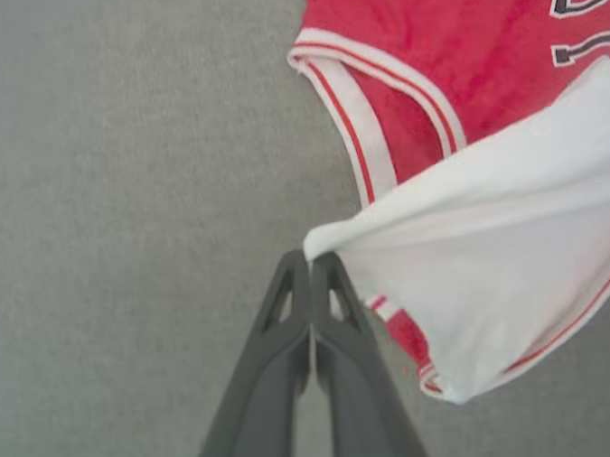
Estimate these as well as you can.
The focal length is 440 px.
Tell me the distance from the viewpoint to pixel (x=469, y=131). 0.237 metres
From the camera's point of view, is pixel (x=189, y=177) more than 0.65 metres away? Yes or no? no
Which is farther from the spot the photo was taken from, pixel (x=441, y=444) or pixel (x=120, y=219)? pixel (x=120, y=219)
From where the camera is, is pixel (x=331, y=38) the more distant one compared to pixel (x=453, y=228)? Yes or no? yes
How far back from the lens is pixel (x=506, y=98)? 0.238 metres
